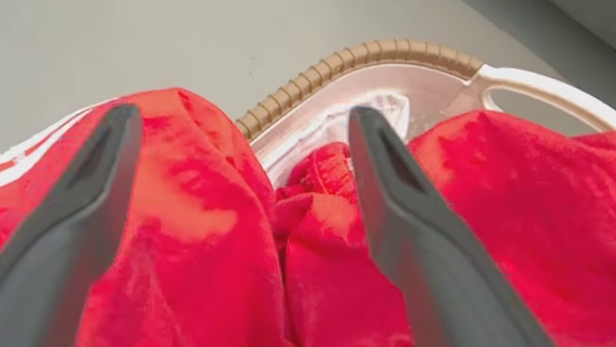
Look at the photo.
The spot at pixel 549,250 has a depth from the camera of 0.247 metres.
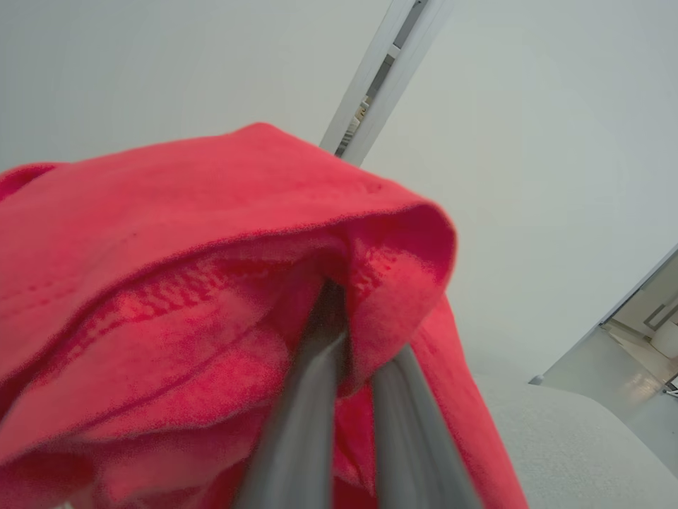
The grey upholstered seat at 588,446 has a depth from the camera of 0.599 metres.
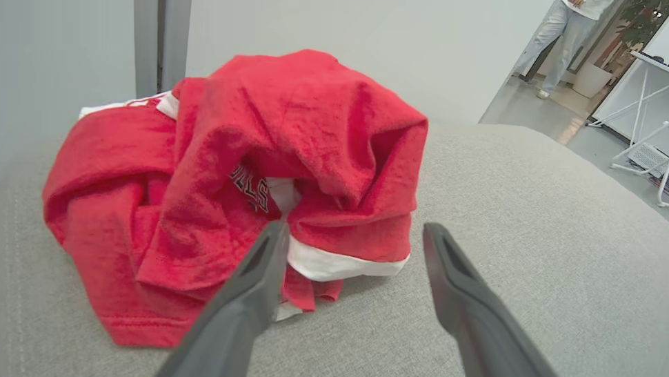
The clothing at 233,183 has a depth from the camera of 0.188 metres.
